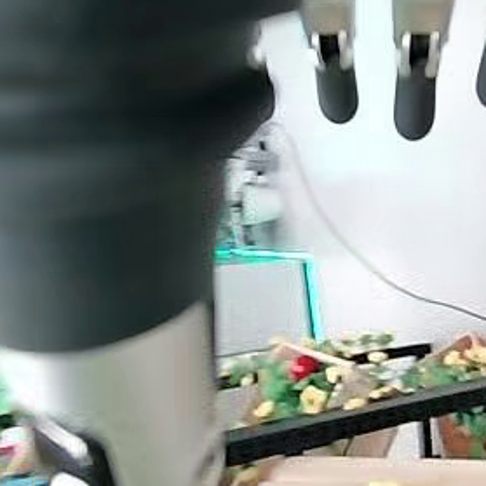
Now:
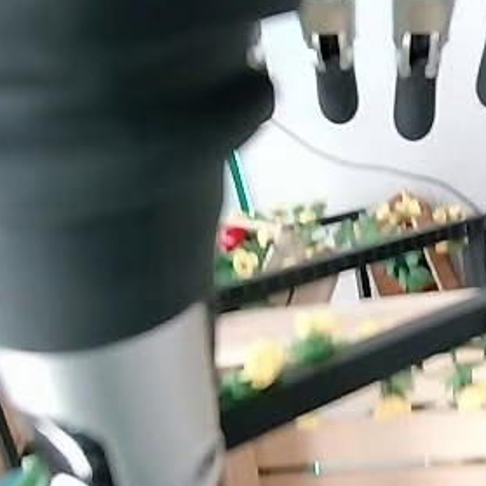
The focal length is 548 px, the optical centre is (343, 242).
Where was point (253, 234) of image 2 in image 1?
[323, 367]
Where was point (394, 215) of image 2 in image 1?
[463, 361]
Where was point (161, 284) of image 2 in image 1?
on the gripper
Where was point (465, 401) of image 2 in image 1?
out of view
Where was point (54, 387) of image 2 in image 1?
on the gripper
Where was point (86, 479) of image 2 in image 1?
on the gripper
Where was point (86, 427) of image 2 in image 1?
on the gripper
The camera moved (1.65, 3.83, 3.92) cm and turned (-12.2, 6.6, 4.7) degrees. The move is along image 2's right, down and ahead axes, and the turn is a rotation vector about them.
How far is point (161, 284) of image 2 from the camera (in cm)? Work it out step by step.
Match in image 1: it moves with the camera, so can't triangulate
Depth by eye ~ 6.8 cm
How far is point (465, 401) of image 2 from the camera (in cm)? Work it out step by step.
Match in image 1: out of view, so can't triangulate
Depth by eye ~ 49.7 cm
